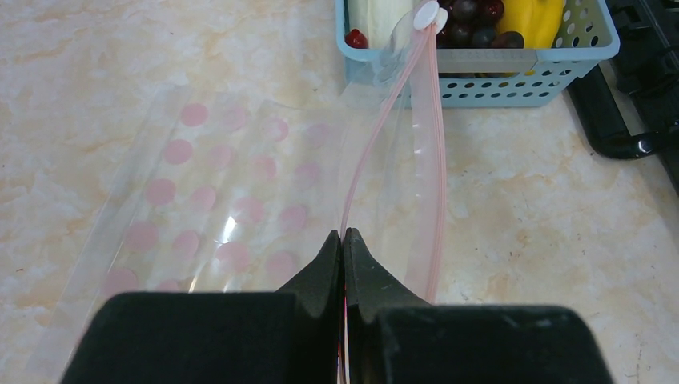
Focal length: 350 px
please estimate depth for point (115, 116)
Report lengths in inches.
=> Depth: 12.8 inches.
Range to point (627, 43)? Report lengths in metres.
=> Looks like 0.317 metres.
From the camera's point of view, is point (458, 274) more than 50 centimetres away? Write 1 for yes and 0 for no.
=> 0
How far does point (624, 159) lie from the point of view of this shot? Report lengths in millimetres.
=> Approximately 298 millimetres.
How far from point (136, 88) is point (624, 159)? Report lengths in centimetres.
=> About 45.6 centimetres.
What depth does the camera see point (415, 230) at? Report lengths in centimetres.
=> Depth: 28.7 centimetres.
